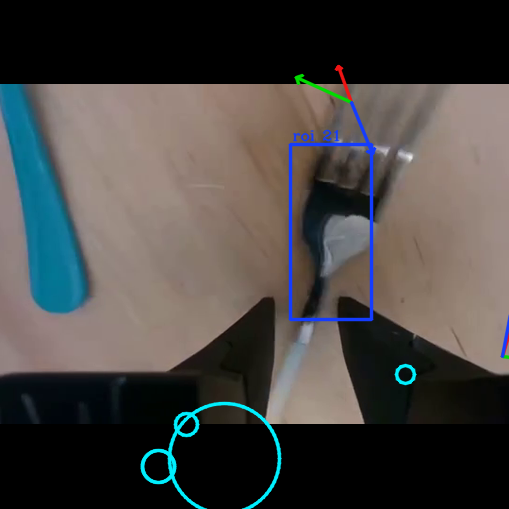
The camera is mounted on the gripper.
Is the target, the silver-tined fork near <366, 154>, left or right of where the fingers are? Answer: Right.
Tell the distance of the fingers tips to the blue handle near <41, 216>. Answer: 3.7 inches.
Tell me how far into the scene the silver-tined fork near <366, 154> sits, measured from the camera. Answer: 3.6 inches.
